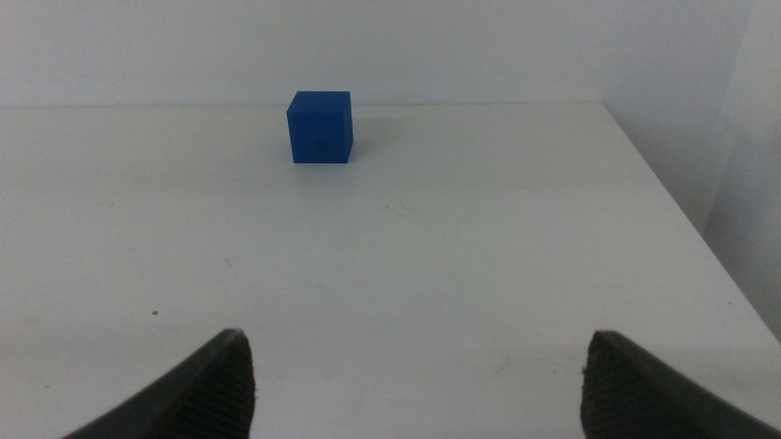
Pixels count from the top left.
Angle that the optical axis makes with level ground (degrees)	34°
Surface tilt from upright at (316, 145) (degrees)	6°
